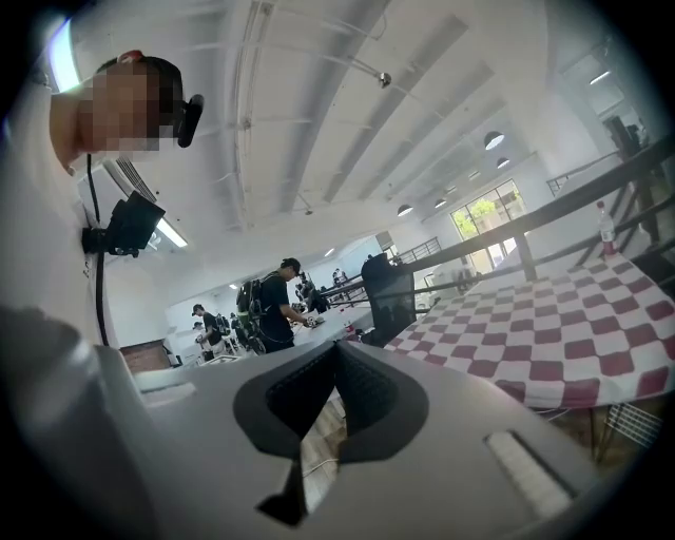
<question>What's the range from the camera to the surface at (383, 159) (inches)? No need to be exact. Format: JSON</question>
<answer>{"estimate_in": 164}</answer>
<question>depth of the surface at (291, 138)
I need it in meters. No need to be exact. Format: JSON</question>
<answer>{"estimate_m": 2.53}</answer>
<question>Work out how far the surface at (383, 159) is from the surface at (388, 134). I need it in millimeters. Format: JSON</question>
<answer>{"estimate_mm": 963}</answer>
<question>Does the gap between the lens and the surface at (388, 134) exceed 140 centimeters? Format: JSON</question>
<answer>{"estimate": true}</answer>
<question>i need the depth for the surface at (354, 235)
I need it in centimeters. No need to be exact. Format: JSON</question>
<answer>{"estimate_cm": 540}</answer>
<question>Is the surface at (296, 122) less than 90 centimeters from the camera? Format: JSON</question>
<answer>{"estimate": false}</answer>
